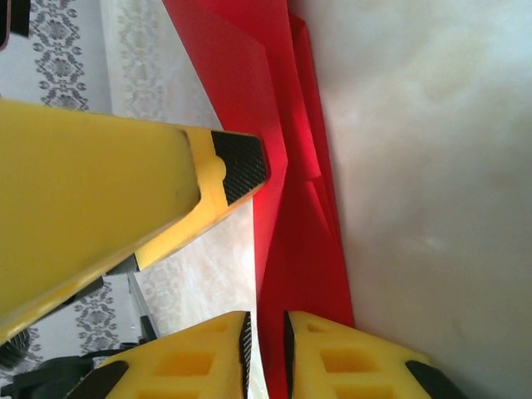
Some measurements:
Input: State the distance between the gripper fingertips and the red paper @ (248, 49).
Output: About 3.3 inches from the red paper @ (248, 49).
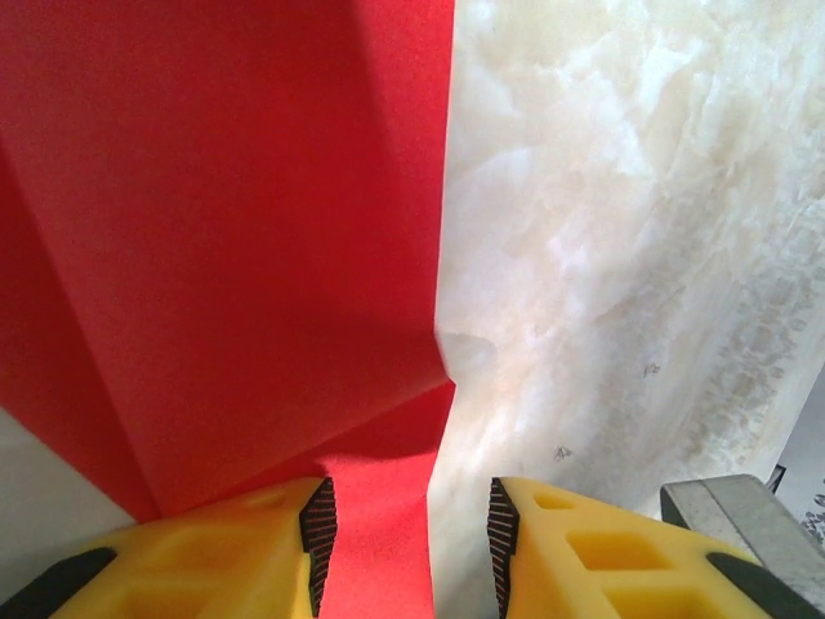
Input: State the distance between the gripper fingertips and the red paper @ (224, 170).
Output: About 2.6 inches from the red paper @ (224, 170).
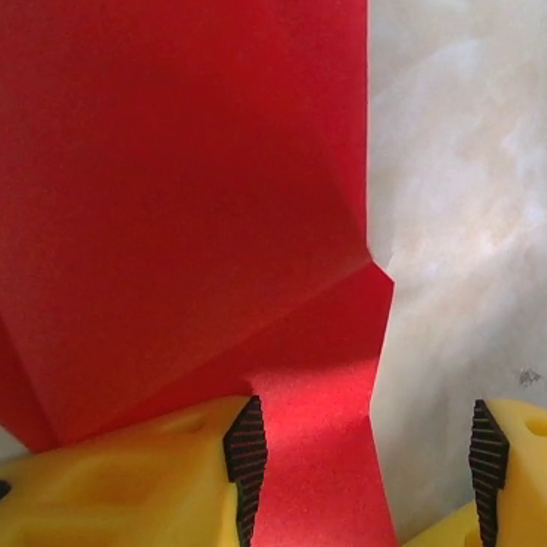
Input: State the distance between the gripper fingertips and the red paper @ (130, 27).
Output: About 2.6 inches from the red paper @ (130, 27).
